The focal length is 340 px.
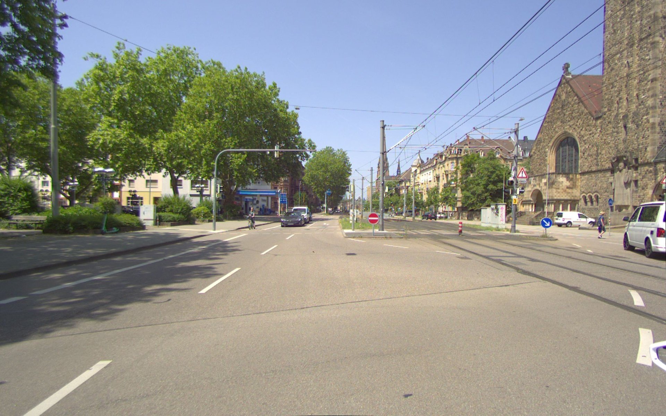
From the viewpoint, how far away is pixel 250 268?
882 centimetres

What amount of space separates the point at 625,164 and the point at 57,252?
49.8 metres

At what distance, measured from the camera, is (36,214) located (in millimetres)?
20346

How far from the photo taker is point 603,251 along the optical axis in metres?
12.8

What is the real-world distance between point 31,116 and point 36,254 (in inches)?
1767

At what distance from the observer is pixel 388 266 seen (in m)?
8.88

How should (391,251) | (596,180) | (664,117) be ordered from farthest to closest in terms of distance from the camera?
(596,180)
(664,117)
(391,251)

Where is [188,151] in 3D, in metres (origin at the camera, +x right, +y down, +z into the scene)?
(-18.87, -7.29, 43.71)

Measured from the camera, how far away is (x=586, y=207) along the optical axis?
1735 inches

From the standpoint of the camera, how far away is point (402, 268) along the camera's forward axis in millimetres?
8652

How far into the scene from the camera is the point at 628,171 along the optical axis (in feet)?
123

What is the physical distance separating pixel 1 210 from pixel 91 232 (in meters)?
9.23

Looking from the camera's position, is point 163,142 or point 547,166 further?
point 547,166

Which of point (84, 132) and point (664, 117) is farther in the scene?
point (84, 132)

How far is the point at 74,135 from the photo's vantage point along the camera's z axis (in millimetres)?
45620

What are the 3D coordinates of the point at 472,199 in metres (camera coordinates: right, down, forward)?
(25.09, -1.97, 62.34)

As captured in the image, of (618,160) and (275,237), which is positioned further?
(618,160)

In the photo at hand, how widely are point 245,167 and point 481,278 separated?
3722 cm

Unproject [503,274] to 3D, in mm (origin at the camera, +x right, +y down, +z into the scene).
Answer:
(3897, 1429, 7913)

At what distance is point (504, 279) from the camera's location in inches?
291

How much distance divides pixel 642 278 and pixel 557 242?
9.22 m

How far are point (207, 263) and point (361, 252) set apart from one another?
5.04m

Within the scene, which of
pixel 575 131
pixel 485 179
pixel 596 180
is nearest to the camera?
pixel 596 180
